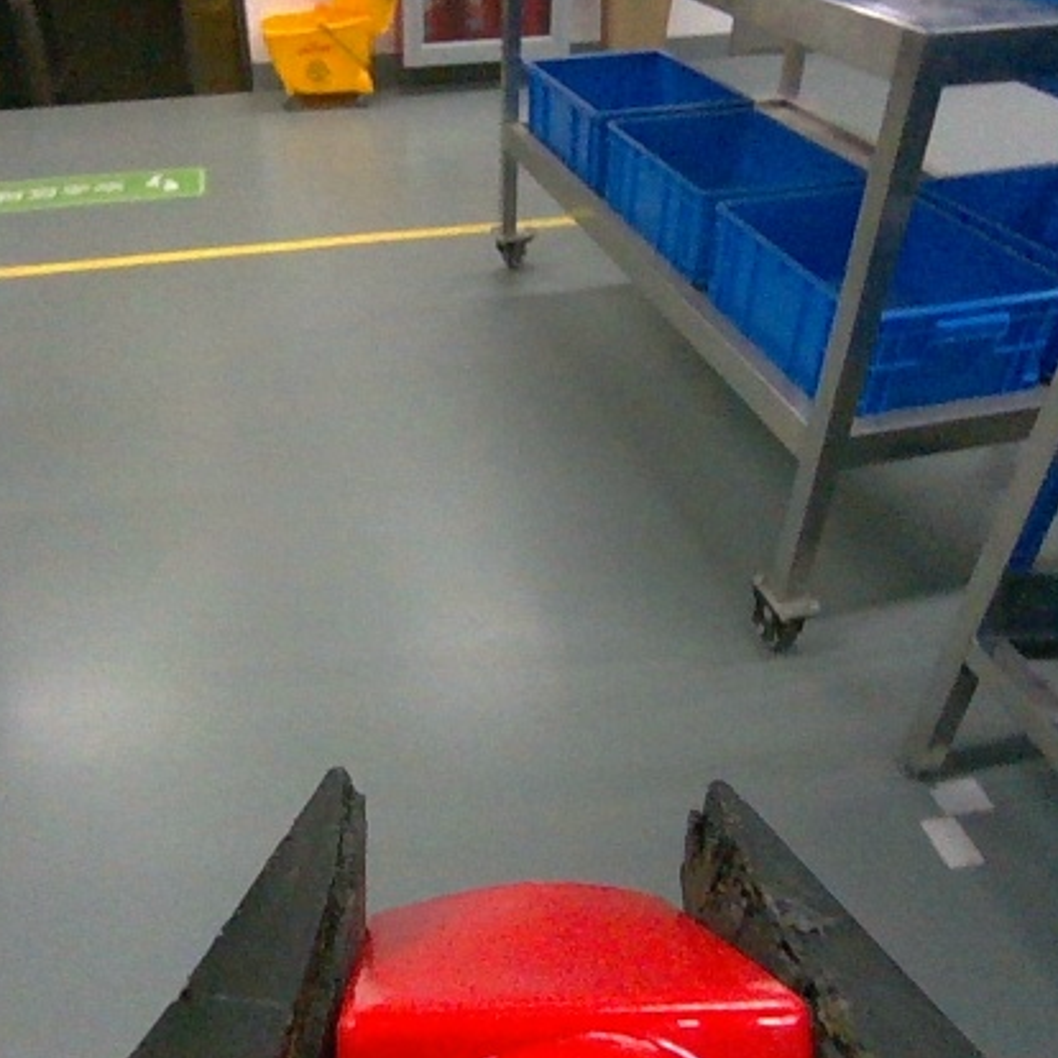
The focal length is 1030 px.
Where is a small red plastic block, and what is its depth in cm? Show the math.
Pixel: (512, 980)
Edges: (351, 982), (778, 982)
Apparent size = 778 - 351 = 427 px
Real size ≈ 3.0 cm
Distance from the camera = focal length × real size / apparent size = 1030 × 3.0 / 427 = 7.2 cm
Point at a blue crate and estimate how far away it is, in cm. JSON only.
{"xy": [757, 162], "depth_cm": 202.9}
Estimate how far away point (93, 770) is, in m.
1.40
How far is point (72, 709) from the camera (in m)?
1.49
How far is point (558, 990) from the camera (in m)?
0.07
